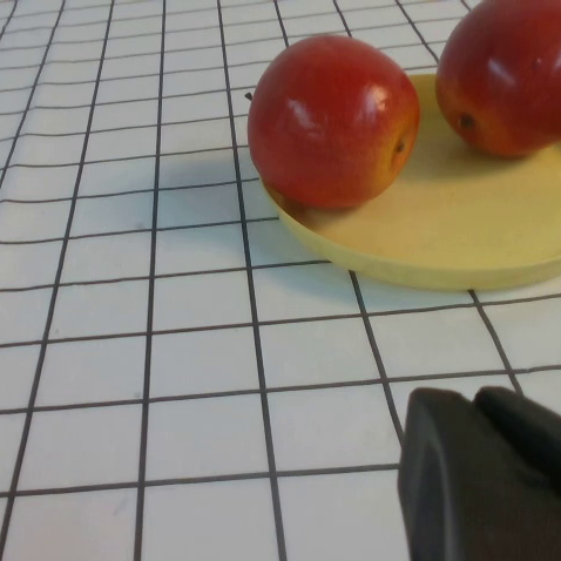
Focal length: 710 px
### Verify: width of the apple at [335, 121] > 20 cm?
Nope.

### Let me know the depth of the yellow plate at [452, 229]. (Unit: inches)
About 13.7 in.

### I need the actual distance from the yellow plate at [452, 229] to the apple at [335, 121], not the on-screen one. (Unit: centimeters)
About 8.2 cm.

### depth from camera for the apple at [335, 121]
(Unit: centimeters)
About 32.0 cm.

